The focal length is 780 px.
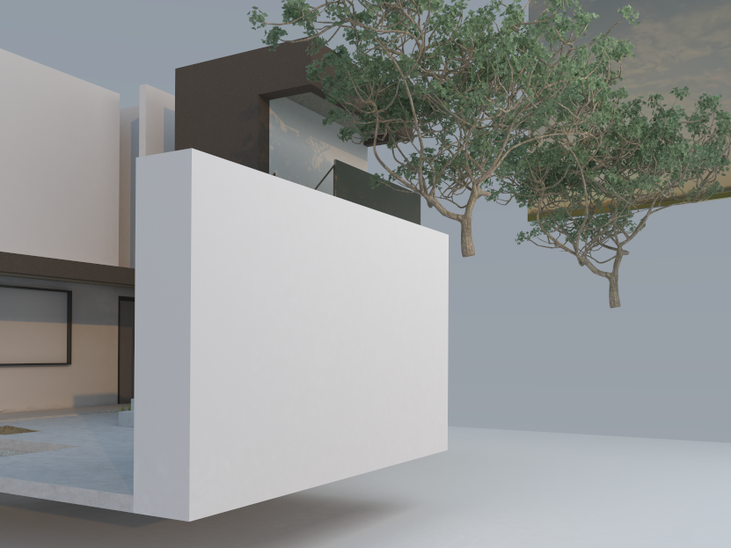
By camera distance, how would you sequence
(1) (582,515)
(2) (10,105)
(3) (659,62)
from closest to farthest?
(1) (582,515), (2) (10,105), (3) (659,62)

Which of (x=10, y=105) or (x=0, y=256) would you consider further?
(x=10, y=105)

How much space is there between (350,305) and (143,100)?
9.12 metres

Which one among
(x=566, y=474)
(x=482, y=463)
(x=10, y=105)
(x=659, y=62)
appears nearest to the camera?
(x=566, y=474)

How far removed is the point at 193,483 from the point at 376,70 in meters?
6.44

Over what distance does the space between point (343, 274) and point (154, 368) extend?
6.84 ft

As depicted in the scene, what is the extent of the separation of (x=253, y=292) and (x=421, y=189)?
18.1 ft

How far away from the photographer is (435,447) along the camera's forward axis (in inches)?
320

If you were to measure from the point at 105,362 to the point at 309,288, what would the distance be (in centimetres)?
911

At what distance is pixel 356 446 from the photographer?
21.8 ft

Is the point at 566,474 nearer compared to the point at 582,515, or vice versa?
the point at 582,515

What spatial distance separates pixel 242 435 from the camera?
5251 millimetres

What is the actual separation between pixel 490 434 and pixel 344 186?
21.6ft

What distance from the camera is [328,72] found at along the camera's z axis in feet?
41.2

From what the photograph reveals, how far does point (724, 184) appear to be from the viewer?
19643 mm

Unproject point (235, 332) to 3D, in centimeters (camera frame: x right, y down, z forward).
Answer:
(-89, 39, 525)

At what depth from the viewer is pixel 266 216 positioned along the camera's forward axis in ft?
18.5

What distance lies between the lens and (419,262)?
26.0 ft

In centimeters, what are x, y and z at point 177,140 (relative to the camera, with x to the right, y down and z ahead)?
(-320, -226, 1330)

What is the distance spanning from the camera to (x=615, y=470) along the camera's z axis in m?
11.3

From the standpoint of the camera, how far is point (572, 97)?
38.3ft

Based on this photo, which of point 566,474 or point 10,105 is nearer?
point 566,474

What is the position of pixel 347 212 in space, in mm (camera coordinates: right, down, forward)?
(-159, -518, 6673)
